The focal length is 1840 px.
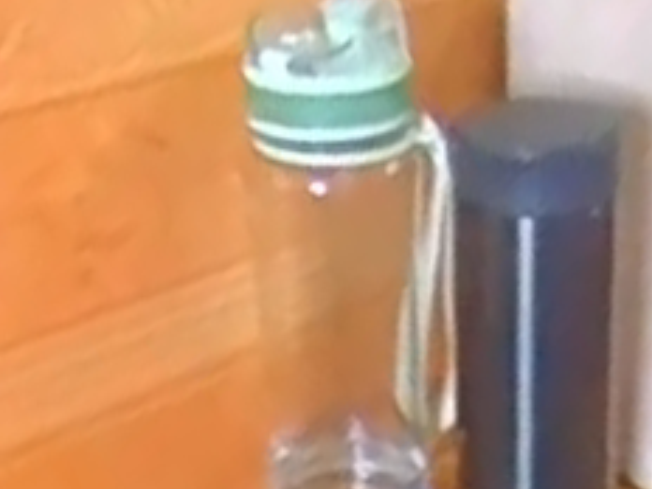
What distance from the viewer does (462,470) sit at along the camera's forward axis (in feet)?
2.442

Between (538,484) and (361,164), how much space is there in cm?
15.4

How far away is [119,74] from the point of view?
68.3 cm

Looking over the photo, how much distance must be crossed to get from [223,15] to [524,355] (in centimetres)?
17.5

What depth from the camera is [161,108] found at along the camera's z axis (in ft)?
2.274

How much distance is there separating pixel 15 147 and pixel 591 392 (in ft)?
0.815

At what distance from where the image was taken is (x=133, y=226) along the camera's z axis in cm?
68.3

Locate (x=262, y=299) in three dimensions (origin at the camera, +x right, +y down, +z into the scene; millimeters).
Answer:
(-24, 21, 711)

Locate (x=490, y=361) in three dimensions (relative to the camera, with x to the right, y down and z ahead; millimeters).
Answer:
(65, 46, 722)

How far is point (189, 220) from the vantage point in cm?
69.6

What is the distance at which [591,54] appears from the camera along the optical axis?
79.0 cm

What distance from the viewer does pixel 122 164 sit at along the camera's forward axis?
0.682m

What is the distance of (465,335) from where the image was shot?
72.8cm

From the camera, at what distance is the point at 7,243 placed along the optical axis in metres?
0.654

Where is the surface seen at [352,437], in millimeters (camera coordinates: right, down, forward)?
(11, 79, 756)
